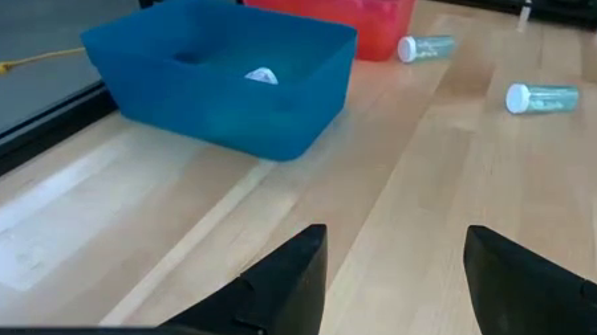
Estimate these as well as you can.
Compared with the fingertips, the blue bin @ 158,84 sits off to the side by 6.2 in to the left.
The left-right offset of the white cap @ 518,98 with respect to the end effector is 5.3 in to the right.
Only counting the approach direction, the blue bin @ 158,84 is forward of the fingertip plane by 8.6 in.
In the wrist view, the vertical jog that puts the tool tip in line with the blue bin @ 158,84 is 0.4 in up.
